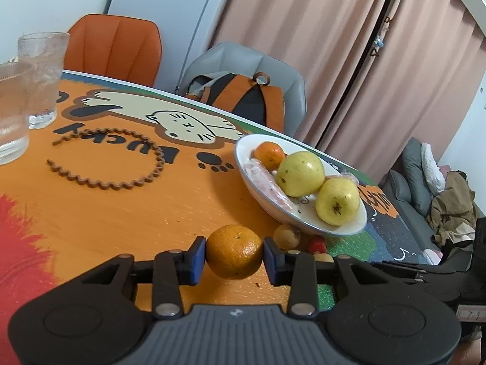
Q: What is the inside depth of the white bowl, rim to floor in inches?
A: 1.3
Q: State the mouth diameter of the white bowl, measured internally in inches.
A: 7.6
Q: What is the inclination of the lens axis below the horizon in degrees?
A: 32
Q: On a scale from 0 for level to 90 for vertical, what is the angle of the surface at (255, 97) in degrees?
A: 36
